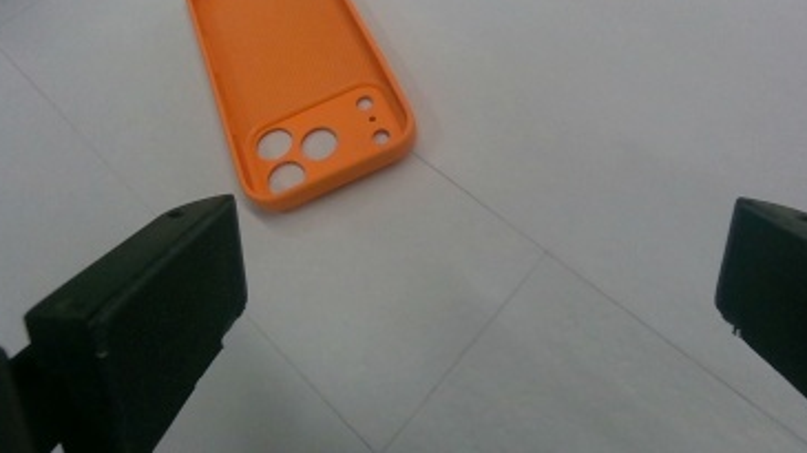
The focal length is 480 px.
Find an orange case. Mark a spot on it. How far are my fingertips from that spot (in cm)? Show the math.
Where the fingertips would meet: at (472, 215), depth ≈ 11.2 cm
Orange case: at (299, 74), depth ≈ 22.7 cm
Ahead = object depth − fingertip depth = 22.7 − 11.2 = 11.5 cm
Right of the fingertips ≈ -7.3 cm
Down from the fingertips ≈ -6.0 cm
Straight-line distance = √(ahead² + right² + down²) = √(11.5² + (-7.3)² + (-6.0)²) = 14.9 cm
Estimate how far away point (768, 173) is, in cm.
18.7
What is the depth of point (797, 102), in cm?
19.9
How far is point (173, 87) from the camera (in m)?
0.233
